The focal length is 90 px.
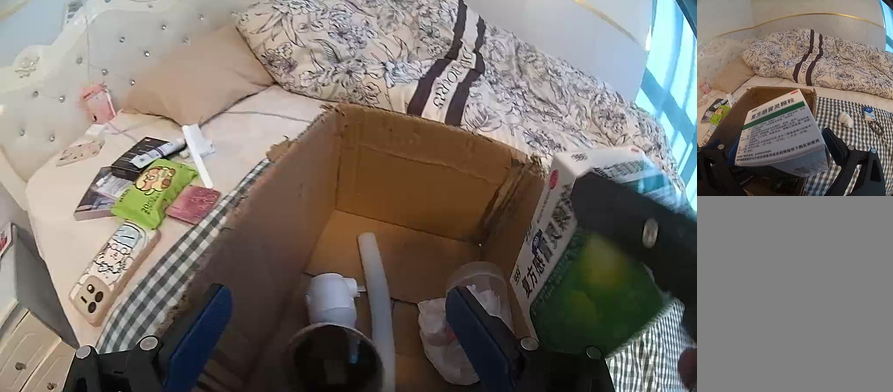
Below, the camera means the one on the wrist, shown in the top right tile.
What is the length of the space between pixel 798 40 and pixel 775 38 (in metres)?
0.208

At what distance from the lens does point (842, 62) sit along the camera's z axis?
59.6cm

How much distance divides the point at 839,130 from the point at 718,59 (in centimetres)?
121.7

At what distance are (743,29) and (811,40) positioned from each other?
1125 millimetres

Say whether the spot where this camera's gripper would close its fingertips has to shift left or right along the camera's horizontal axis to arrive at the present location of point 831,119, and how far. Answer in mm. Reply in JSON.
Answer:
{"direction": "right", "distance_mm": 150}

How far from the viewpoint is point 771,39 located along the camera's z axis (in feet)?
2.275

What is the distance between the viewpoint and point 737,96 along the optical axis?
0.512 m

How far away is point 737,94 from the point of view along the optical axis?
530 mm

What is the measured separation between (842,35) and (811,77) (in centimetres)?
83.7

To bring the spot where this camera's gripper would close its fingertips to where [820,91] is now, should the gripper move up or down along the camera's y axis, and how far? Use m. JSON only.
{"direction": "up", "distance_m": 0.079}

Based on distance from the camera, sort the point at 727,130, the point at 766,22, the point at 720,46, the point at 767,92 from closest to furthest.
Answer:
the point at 727,130 → the point at 767,92 → the point at 720,46 → the point at 766,22

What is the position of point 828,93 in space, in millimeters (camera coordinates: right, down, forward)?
(170, -21, 454)

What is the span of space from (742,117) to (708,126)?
0.315 metres

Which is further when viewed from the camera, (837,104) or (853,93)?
(853,93)

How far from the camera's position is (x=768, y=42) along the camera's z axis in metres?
0.683

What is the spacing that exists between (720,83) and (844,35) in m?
1.377

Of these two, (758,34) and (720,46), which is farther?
(758,34)

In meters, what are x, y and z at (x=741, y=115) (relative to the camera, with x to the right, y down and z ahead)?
(-0.161, 0.053, 0.244)

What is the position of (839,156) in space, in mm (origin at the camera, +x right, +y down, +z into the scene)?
(41, 51, 64)

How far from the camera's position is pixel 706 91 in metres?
0.578

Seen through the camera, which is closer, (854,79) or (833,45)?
(854,79)

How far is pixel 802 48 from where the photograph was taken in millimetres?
676

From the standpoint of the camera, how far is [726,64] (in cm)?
80.6

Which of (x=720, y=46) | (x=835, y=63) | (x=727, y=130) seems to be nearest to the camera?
(x=727, y=130)

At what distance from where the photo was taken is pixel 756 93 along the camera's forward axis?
294 mm

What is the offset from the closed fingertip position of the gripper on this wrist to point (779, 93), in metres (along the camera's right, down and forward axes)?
(-0.037, -0.053, 0.149)

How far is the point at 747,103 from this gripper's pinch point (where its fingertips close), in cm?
20.2
